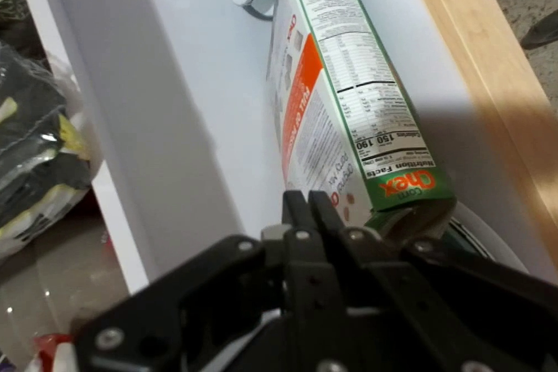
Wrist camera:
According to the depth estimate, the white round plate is 33.0 cm from the camera.
